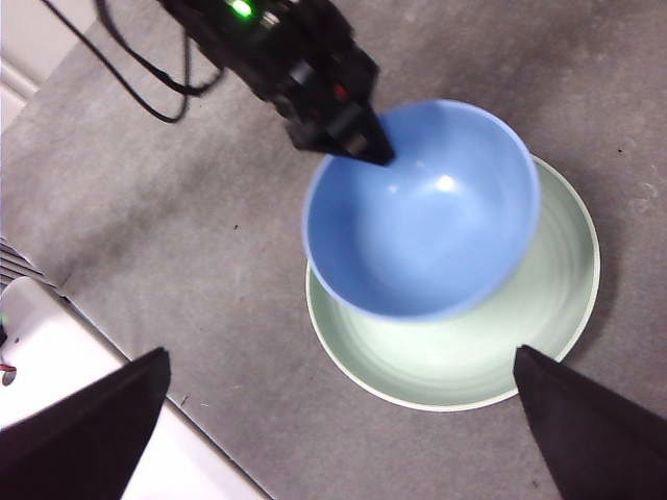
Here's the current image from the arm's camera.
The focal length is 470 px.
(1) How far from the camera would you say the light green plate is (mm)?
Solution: approx. 307 millimetres
